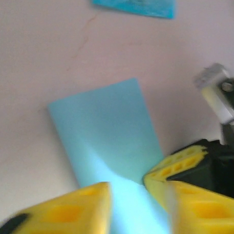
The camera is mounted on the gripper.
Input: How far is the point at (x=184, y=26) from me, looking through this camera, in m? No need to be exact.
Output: 0.22 meters
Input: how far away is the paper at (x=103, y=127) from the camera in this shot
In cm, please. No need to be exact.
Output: 18 centimeters
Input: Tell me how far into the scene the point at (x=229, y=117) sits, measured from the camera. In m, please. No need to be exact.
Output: 0.14 meters
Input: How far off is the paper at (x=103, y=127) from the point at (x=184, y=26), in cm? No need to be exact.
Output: 15 centimeters
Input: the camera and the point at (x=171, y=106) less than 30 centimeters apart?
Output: Yep
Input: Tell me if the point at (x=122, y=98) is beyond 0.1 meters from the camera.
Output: Yep
